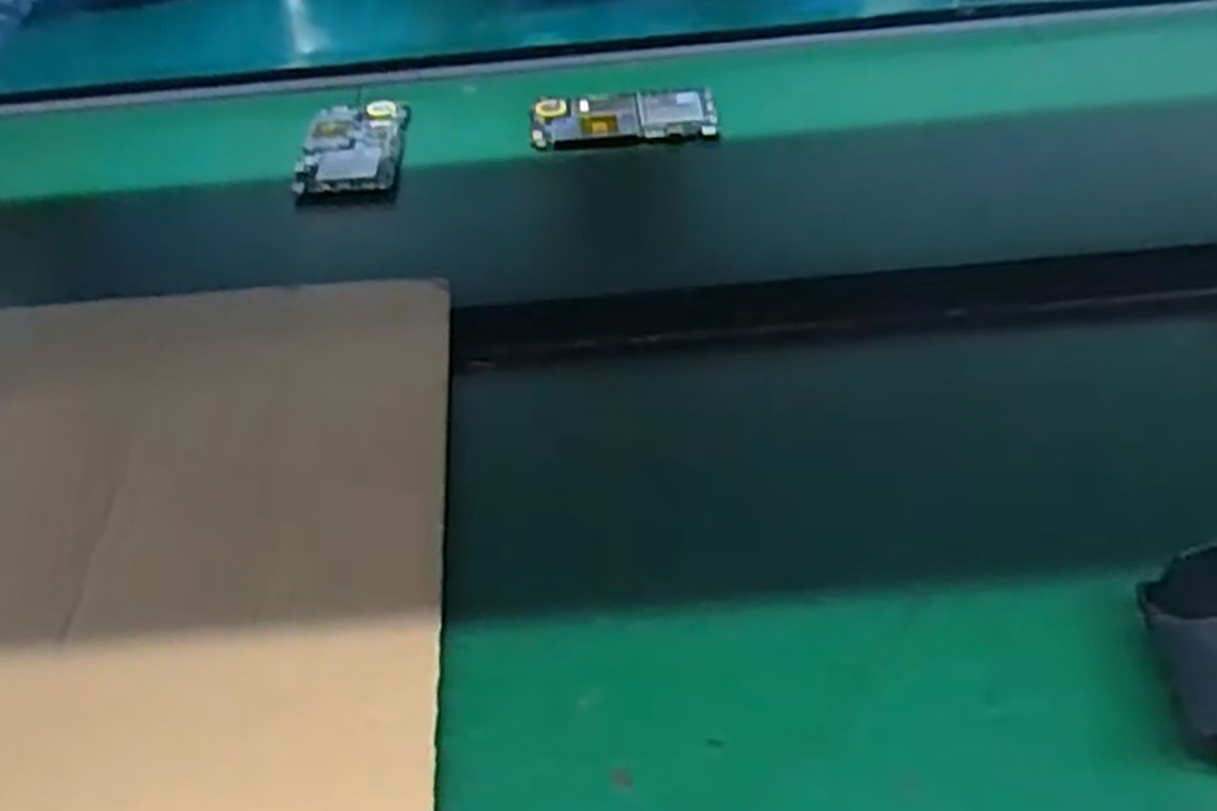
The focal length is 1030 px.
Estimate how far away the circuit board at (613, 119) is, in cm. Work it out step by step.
Endpoints: (530, 126), (718, 113)
Real size ≈ 12.7 cm
Size in pixels = √((718 - 530)² + (126 - 113)²) = 188 px
Depth = focal length · real size / size in pixels = 1030 · 12.7 / 188 = 69.6 cm
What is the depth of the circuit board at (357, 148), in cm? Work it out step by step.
Endpoints: (301, 148), (404, 148)
Real size ≈ 6.8 cm
Size in pixels = 404 - 301 = 103 px
Depth = focal length · real size / size in pixels = 1030 · 6.8 / 103 = 68.0 cm
